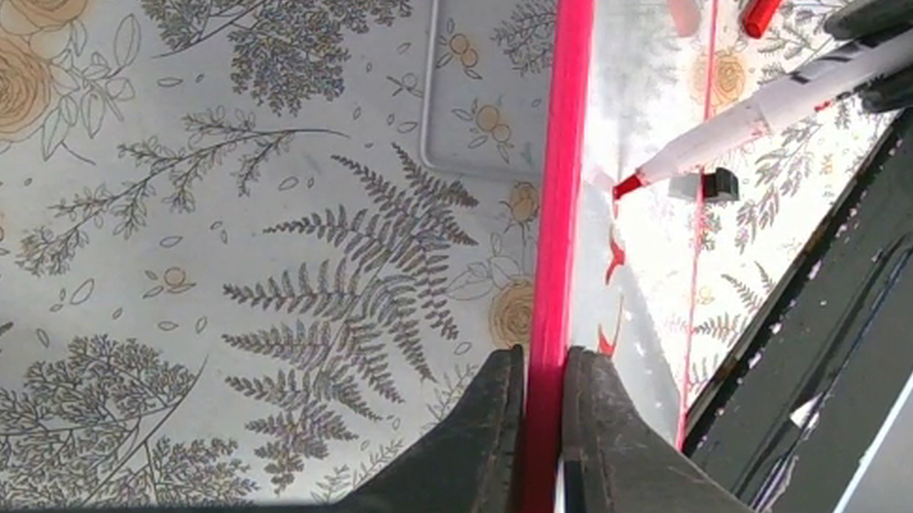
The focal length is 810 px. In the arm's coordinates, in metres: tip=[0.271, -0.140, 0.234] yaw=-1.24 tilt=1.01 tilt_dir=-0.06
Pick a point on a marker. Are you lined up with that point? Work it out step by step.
Marker: pixel (818, 93)
Where the gripper would land, going straight down: (290, 326)
Gap right in the picture: about 0.053 m
Gap up in the picture: about 0.055 m
Picture right, in the arm's axes = (cos(yaw), sin(yaw)) = (cos(-1.24), sin(-1.24)) = (0.325, -0.946)
Picture up, in the arm's axes = (-sin(yaw), cos(yaw)) = (0.946, 0.325)
Move = gap right * picture right + gap up * picture up = 0.053 * (0.325, -0.946) + 0.055 * (0.946, 0.325) = (0.069, -0.032) m
Goal = tip + move = (0.271, -0.140) + (0.069, -0.032) = (0.340, -0.172) m
Length of the move = sqrt(0.069^2 + (-0.032)^2) = 0.076 m
Lined up (within 0.02 m)? 0.076 >= 0.02, so no
